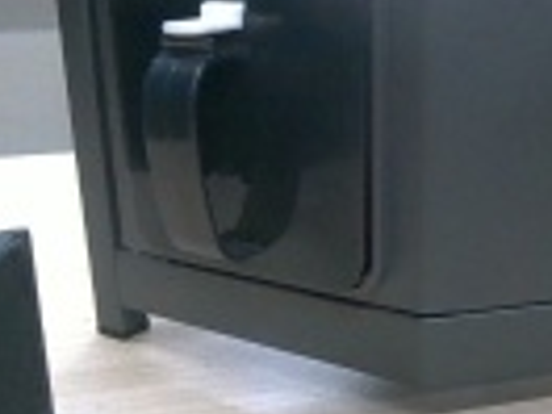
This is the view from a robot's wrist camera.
Ranking the spot at pixel (177,140) and the spot at pixel (227,391) by depth, the farther comes out as the spot at pixel (227,391).
The depth gap between the spot at pixel (391,269) and the farther spot at pixel (140,253) is 6.0cm.
Comparing how far the spot at pixel (336,69) and the spot at pixel (457,411) are from the camera, the farther is the spot at pixel (457,411).
distance from the spot at pixel (336,69) to the spot at pixel (391,269) is roughly 4.9cm
From the viewpoint of this photo, the spot at pixel (449,273) is 21.3cm away.
The distance of the spot at pixel (227,391) from the spot at pixel (449,273) is about 8.0cm.
